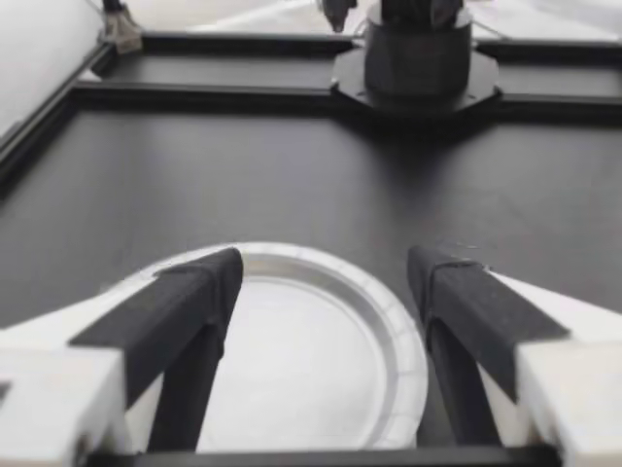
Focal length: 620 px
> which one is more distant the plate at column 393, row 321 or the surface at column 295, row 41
the surface at column 295, row 41
